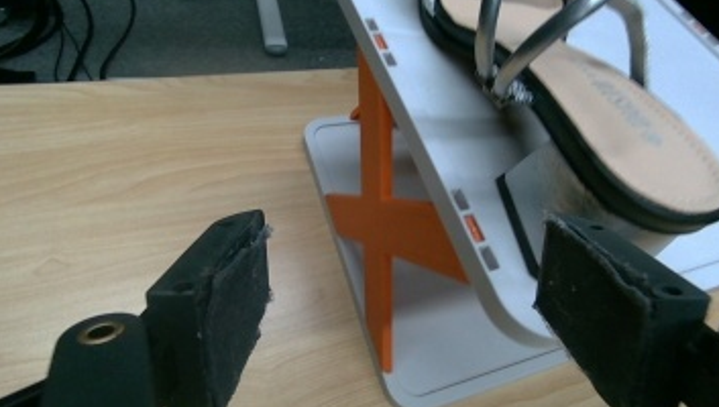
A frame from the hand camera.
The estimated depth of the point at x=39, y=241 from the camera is 30 centimeters.
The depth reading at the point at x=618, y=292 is 7 centimeters.
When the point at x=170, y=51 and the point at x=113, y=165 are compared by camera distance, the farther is the point at x=170, y=51.
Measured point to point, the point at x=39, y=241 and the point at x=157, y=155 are 10 centimeters apart.
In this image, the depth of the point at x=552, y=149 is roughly 15 centimeters.
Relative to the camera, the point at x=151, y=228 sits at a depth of 33 centimeters.
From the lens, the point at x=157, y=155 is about 36 centimeters away.
